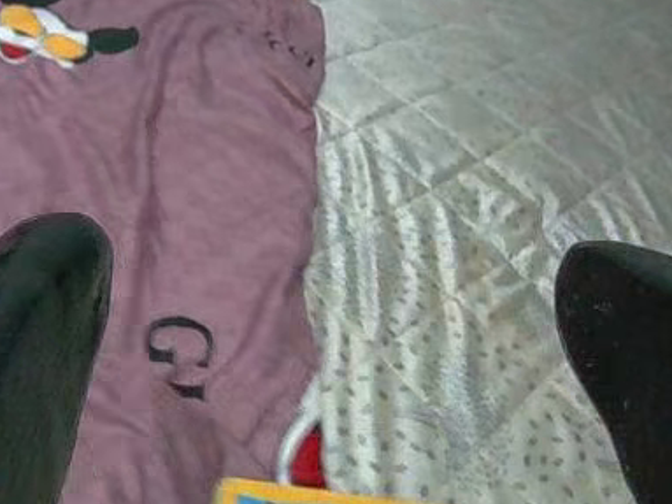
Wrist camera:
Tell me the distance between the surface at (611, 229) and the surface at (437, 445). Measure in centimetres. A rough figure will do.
About 35cm.

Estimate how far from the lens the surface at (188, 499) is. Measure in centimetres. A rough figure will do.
About 36cm.

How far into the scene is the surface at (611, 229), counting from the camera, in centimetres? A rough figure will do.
About 72cm.

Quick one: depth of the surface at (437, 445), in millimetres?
About 489mm.

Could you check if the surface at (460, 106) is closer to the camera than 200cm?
Yep.

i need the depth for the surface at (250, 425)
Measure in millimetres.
About 424mm.

